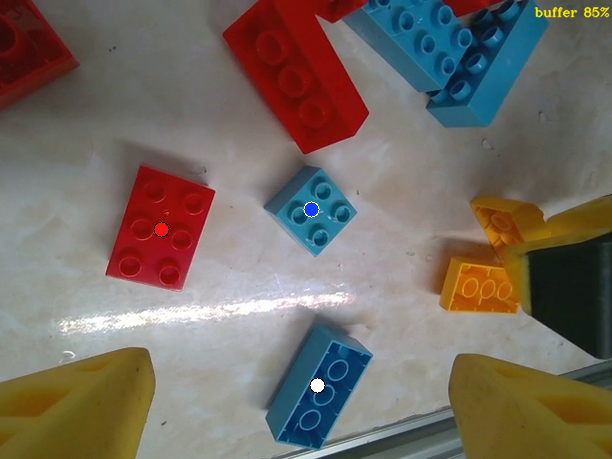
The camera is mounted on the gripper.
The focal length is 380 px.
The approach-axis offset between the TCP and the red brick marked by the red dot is seven centimetres.
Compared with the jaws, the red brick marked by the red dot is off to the left.
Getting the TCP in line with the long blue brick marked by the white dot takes one centimetre right and nine centimetres down.
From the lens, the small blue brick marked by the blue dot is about eighteen centimetres away.
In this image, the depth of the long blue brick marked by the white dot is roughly twenty centimetres.
